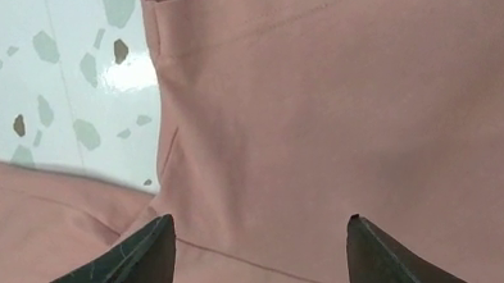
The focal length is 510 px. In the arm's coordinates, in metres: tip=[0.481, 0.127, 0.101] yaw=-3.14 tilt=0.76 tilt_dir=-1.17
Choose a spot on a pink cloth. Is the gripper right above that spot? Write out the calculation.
Pink cloth: pixel (361, 58)
Spot straight below the gripper: (328, 175)
Offset right in the image ~ 0.014 m
Offset up in the image ~ 0.052 m
Image right, in the arm's axes = (cos(yaw), sin(yaw)) = (cos(-3.14), sin(-3.14)) = (-1.000, -0.002)
Image up, in the arm's axes = (-sin(yaw), cos(yaw)) = (0.002, -1.000)
Move = offset right * image right + offset up * image up = 0.014 * (-1.000, -0.002) + 0.052 * (0.002, -1.000) = (-0.014, -0.052) m
Target = tip + move = (0.481, 0.127) + (-0.014, -0.052) = (0.467, 0.075) m
Distance to move = sqrt((-0.014)**2 + (-0.052)**2) = 0.054 m
Lined up (within 0.02 m)? 0.054 >= 0.02, so no
